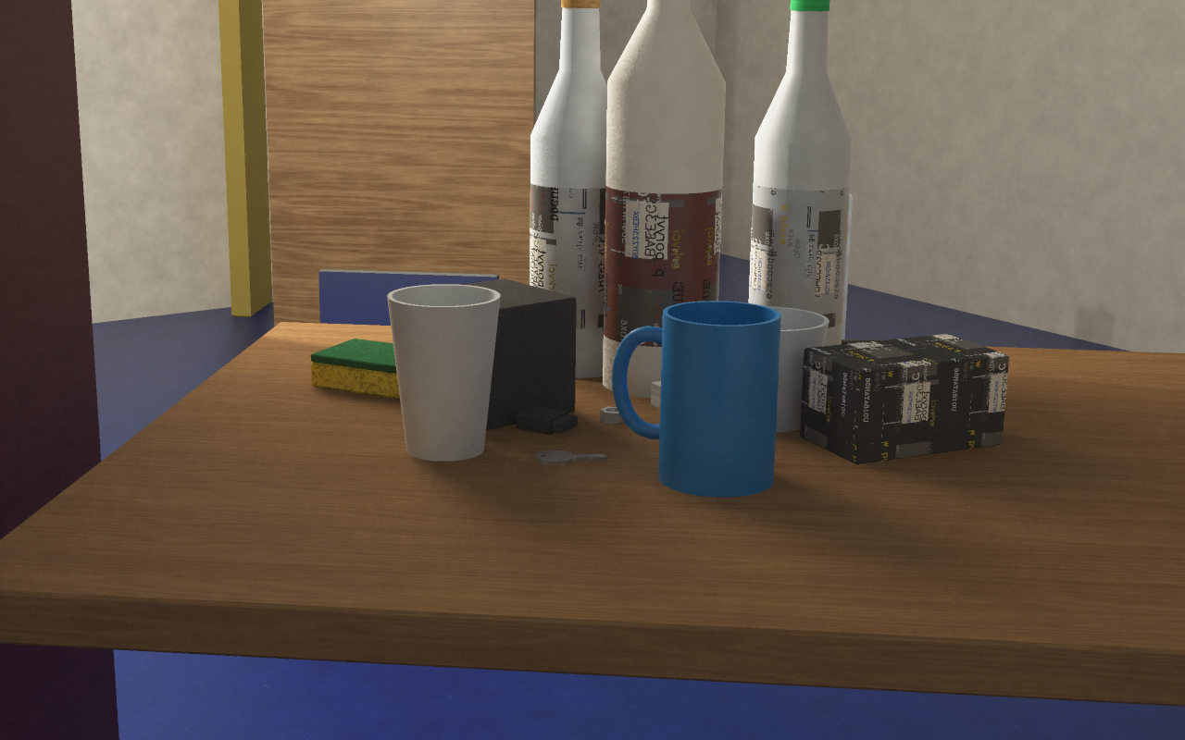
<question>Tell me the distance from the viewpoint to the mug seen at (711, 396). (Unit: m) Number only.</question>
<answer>0.97</answer>
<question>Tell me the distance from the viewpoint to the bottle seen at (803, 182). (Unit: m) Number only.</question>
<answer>1.23</answer>
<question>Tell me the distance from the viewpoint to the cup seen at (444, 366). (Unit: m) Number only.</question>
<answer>1.03</answer>
